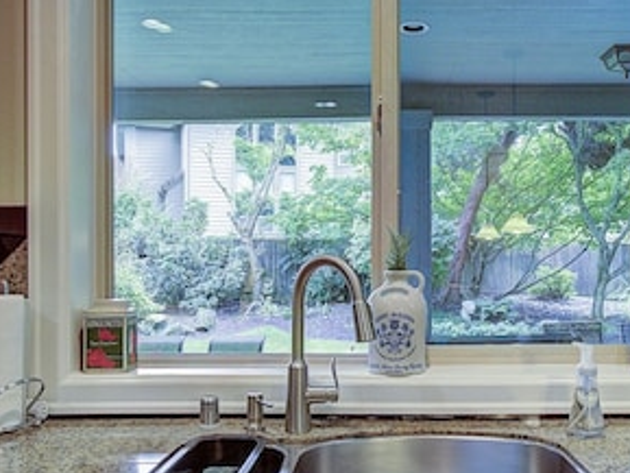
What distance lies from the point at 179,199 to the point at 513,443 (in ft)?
3.19

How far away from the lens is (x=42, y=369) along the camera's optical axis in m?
1.63

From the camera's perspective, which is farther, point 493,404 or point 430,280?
point 430,280

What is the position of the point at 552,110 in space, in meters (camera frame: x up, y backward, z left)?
(0.30, -1.72, -0.56)

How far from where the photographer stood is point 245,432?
1443 mm

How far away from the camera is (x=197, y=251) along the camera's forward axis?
6.03 ft

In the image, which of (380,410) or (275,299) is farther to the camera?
(275,299)

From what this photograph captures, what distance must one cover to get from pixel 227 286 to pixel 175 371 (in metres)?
0.25

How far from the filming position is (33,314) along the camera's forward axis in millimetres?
1636

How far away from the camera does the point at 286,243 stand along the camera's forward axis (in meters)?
1.81

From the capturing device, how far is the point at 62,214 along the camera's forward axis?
166 centimetres

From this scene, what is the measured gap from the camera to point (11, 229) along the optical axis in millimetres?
1671

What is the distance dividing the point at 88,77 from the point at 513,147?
0.96m

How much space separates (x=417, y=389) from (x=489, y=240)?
0.42m

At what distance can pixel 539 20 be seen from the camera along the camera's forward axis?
1.75m

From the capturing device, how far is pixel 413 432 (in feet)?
4.74

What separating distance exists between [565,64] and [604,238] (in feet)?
1.39

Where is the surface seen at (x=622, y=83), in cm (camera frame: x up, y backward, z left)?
(37, -170, -73)

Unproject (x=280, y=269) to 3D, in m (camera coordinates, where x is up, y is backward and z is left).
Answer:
(-0.08, -1.81, 0.08)

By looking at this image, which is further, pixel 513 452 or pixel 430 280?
pixel 430 280

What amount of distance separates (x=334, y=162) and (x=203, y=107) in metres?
0.34
